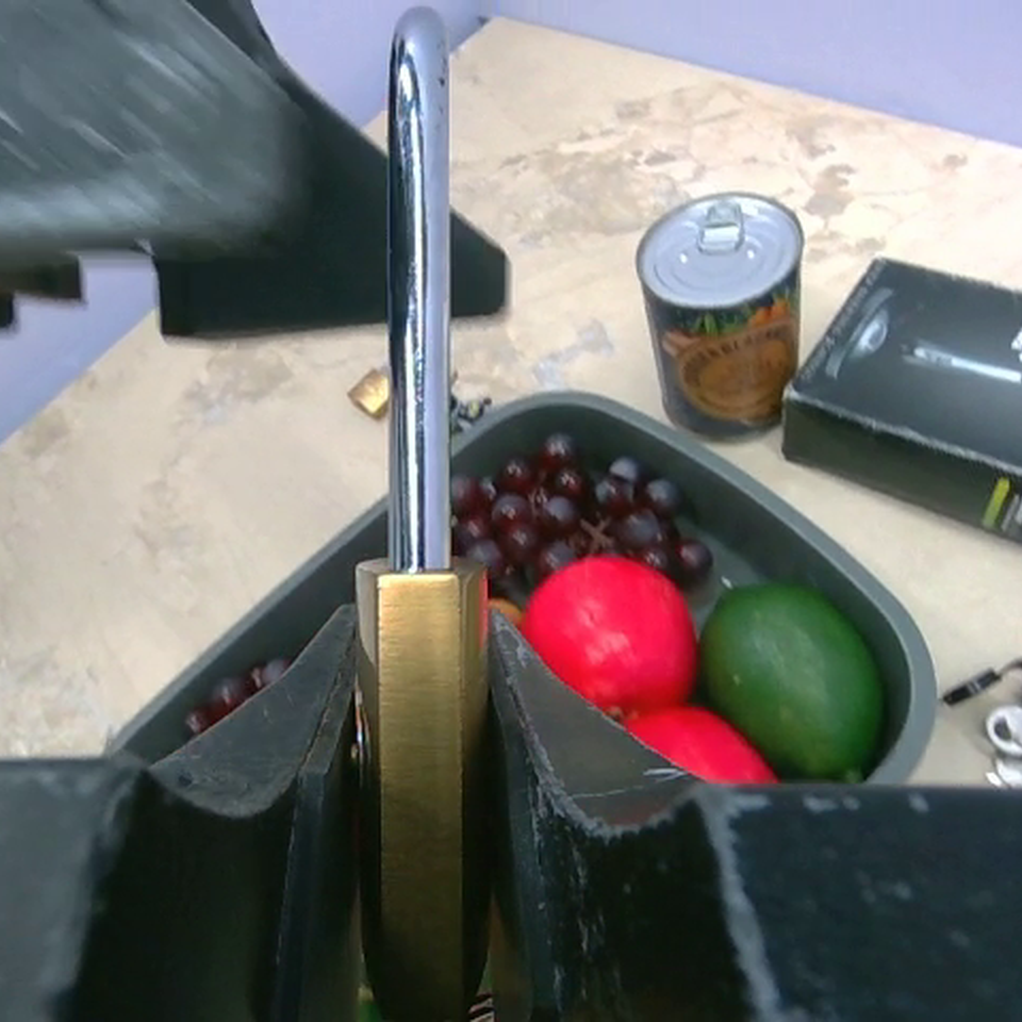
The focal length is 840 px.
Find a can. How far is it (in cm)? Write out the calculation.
Pixel: (720, 260)
Edges: (719, 194), (719, 437)
Apparent size = 437 - 194 = 243 px
Actual size ≈ 12.3 cm
Depth = focal length * actual size / apparent size = 840 * 12.3 / 243 = 42.5 cm
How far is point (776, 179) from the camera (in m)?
0.546
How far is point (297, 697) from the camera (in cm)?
10.0
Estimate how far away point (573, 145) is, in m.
0.633
